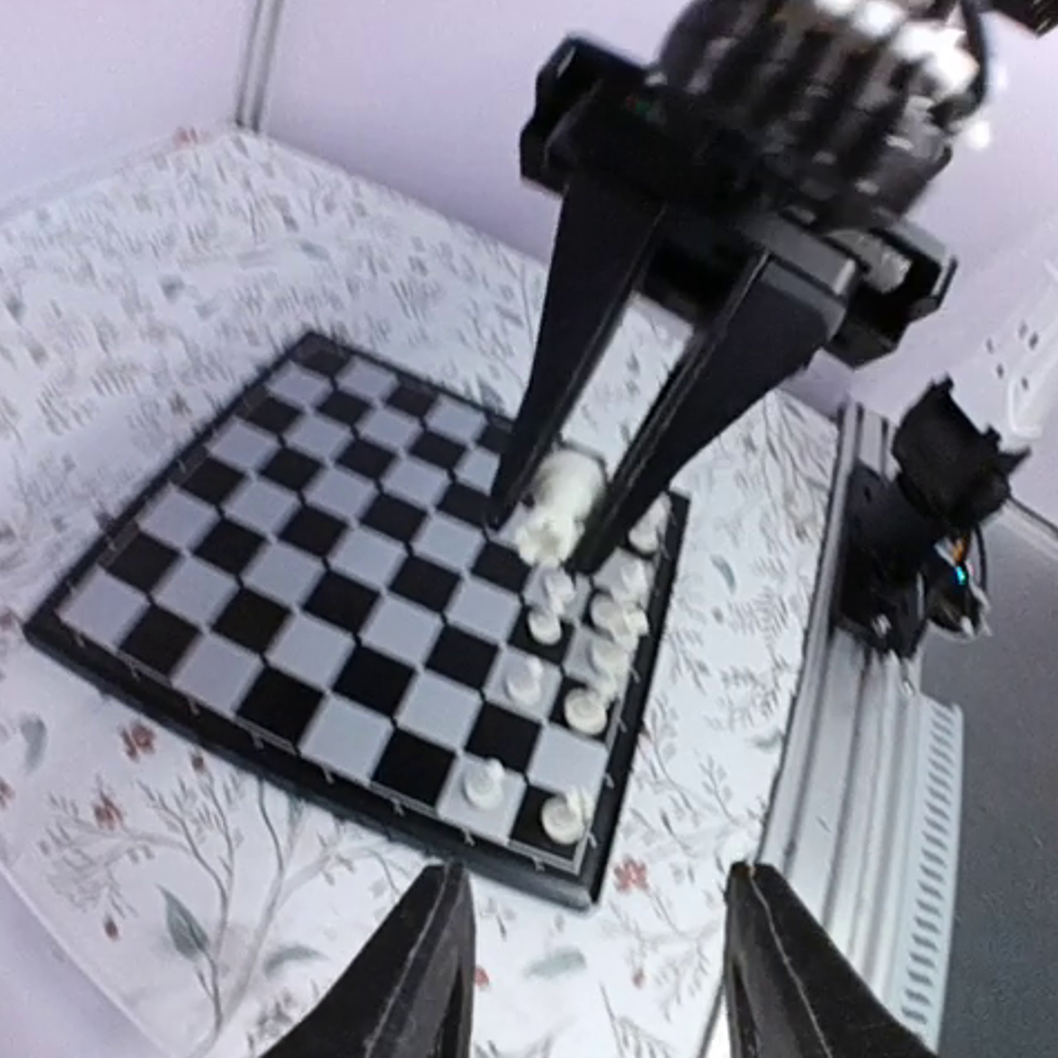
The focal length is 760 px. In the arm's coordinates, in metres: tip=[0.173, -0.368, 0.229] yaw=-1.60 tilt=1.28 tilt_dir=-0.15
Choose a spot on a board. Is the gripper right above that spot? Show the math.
Board: pixel (304, 599)
Spot straight below the gripper: (390, 1039)
Error right in the picture: about -0.071 m
Error up in the picture: about 0.186 m
Picture right, in the arm's axes = (cos(yaw), sin(yaw)) = (cos(-1.60), sin(-1.60)) = (-0.029, -1.000)
Picture up, in the arm's axes = (-sin(yaw), cos(yaw)) = (1.000, -0.029)
Move = error right * picture right + error up * picture up = -0.071 * (-0.029, -1.000) + 0.186 * (1.000, -0.029) = (0.188, 0.066) m
Goal = tip + move = (0.173, -0.368) + (0.188, 0.066) = (0.361, -0.302) m
Length of the move = sqrt(0.188^2 + 0.066^2) = 0.199 m
Lined up (within 0.02 m)? 0.199 >= 0.02, so no
